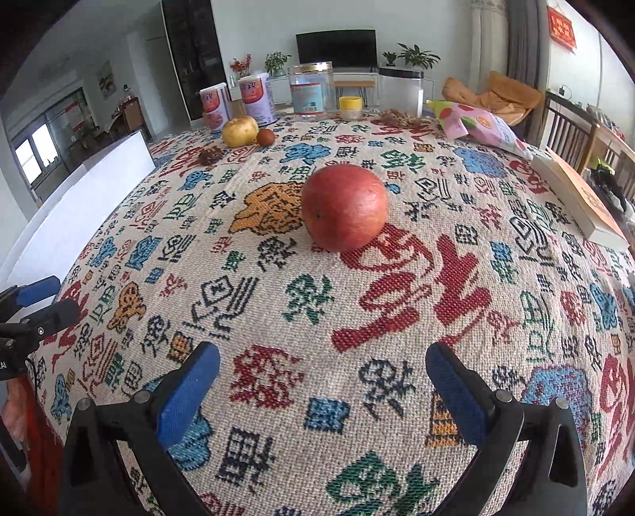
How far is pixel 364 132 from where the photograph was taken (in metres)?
0.366

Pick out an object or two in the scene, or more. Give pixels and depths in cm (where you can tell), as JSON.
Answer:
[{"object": "small brown-red fruit", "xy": [265, 137], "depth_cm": 34.3}, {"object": "white box", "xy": [99, 187]}, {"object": "snack bag", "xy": [482, 125], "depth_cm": 29.7}, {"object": "red apple", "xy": [344, 206], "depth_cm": 14.8}, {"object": "yellow fruit", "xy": [240, 130], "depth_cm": 34.6}, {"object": "patterned tablecloth", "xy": [397, 302], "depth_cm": 16.4}]

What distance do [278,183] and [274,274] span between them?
0.139 meters

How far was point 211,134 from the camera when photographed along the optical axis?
0.482 metres

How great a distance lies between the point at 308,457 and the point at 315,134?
1.409ft

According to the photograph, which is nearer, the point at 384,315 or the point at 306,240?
the point at 384,315

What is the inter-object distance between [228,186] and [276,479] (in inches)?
12.07

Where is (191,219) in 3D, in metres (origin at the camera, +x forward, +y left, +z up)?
(0.252, 0.151, 0.063)

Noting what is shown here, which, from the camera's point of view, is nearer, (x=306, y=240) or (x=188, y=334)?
(x=188, y=334)

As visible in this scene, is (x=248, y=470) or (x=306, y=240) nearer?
(x=248, y=470)

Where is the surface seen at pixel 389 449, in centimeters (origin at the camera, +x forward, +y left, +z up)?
(10.5, -3.7, -9.6)

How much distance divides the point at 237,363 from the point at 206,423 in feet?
0.153

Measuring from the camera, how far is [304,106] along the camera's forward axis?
400 millimetres

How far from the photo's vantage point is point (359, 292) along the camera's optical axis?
0.560 ft

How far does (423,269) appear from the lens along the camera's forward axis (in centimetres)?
17.6

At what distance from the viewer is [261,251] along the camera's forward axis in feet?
0.677

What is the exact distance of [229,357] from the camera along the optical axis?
0.488 feet

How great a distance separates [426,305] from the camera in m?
0.159
